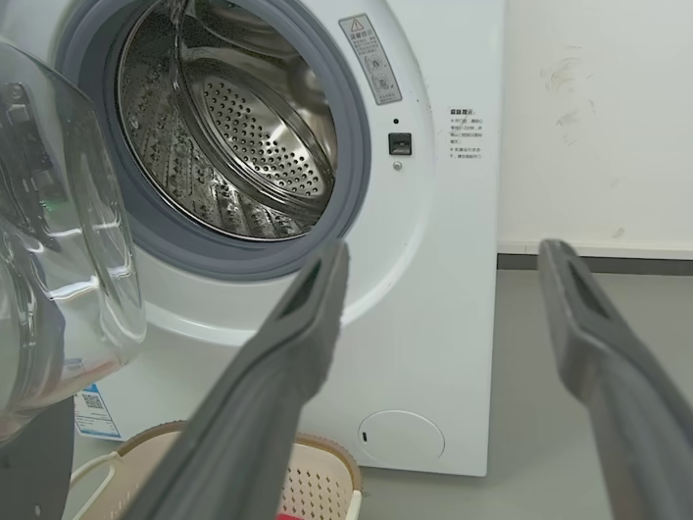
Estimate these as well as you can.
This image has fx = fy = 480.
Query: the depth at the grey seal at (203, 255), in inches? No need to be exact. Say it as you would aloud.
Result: Twenty-four inches.
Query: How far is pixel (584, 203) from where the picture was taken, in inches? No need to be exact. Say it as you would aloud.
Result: Forty inches.
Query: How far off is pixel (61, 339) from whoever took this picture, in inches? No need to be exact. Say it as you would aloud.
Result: Fourteen inches.
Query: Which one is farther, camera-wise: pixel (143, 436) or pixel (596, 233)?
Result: Pixel (596, 233).
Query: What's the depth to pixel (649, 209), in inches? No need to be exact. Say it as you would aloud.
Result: Thirty-eight inches.
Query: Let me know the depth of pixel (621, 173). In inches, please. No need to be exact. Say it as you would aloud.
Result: Thirty-seven inches.
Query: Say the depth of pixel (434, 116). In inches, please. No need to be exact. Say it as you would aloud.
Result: Seventeen inches.
